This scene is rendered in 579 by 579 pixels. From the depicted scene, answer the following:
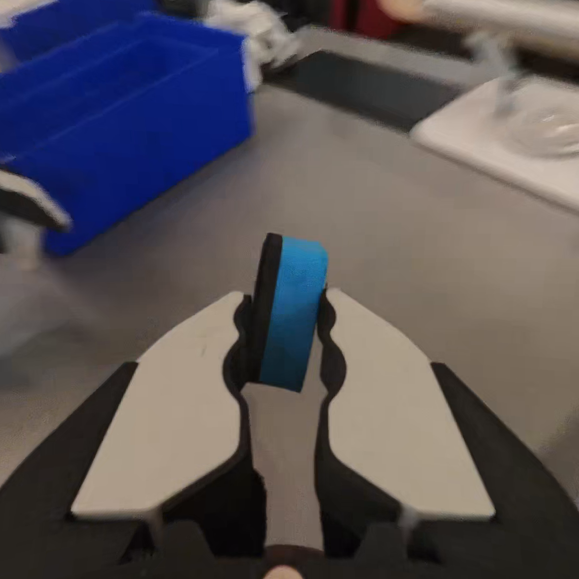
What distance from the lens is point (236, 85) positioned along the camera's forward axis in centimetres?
43.4

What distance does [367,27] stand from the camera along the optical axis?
2.39 meters

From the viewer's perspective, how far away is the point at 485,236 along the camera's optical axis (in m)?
0.33

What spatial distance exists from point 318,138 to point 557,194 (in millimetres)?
252

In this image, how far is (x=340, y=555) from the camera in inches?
7.62

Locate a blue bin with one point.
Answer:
(106, 123)

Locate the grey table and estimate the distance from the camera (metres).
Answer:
[450,263], 0.318 metres

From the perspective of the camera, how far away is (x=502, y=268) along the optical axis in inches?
12.10

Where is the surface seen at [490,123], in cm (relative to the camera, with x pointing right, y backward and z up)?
(21.3, -43.2, 17.3)

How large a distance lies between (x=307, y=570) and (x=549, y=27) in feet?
1.13

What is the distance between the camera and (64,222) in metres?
0.23

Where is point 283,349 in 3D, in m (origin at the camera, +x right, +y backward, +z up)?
(-0.002, -0.124, -0.020)

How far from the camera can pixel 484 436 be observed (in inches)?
2.87

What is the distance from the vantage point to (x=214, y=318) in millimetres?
108
